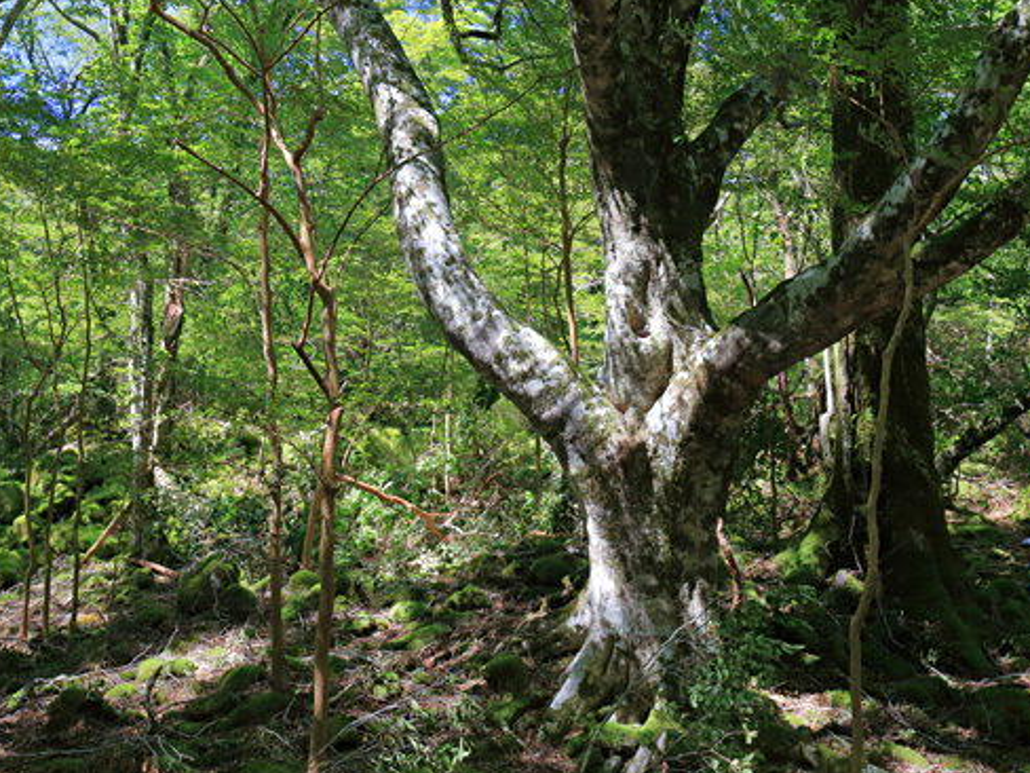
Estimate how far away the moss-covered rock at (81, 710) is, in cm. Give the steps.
Edges: (45, 728), (119, 715)
True span ~ 38.3 cm
Span in the image = sqrt((119 - 45)**2 + (728 - 715)**2) = 75 px
Focal length ~ 870 px
Depth = focal length * true span / span in the image = 870 * 38.3 / 75 = 444.3 cm
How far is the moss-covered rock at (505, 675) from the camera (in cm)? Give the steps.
Edges: (481, 672), (529, 672)
True span ~ 25.5 cm
Span in the image = 529 - 481 = 48 px
Depth = focal length * true span / span in the image = 870 * 25.5 / 48 = 462.2 cm
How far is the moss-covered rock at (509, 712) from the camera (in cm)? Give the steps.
Edges: (485, 712), (540, 704)
True span ~ 27.1 cm
Span in the image = sqrt((540 - 485)**2 + (712 - 704)**2) = 56 px
Depth = focal length * true span / span in the image = 870 * 27.1 / 56 = 421.0 cm
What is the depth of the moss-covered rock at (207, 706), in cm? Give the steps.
Edges: (181, 715), (239, 696)
True span ~ 31.6 cm
Span in the image = sqrt((239 - 181)**2 + (715 - 696)**2) = 61 px
Depth = focal length * true span / span in the image = 870 * 31.6 / 61 = 450.7 cm
